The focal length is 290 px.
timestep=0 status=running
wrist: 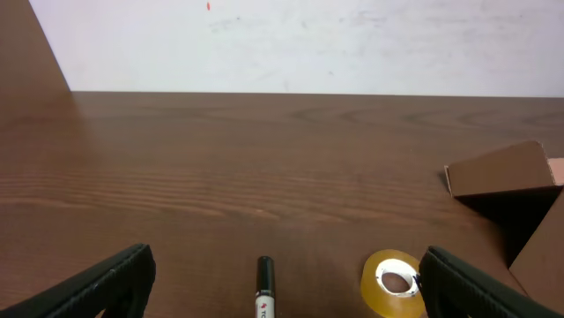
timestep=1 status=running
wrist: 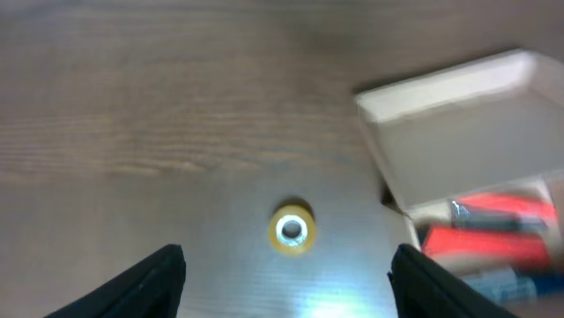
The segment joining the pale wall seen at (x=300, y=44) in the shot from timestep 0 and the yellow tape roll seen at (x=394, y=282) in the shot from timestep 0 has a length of 44.5cm.
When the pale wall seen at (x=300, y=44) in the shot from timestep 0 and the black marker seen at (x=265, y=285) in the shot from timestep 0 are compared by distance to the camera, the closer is the black marker.
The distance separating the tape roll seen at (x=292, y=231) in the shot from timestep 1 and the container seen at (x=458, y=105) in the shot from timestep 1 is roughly 24.7cm.
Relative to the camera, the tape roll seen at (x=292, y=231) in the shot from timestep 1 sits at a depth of 34.0cm.
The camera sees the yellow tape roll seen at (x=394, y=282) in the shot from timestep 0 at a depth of 25.1cm.
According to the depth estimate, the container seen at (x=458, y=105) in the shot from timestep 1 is 33.8cm from the camera.
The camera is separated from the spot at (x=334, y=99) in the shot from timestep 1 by 35.3cm.
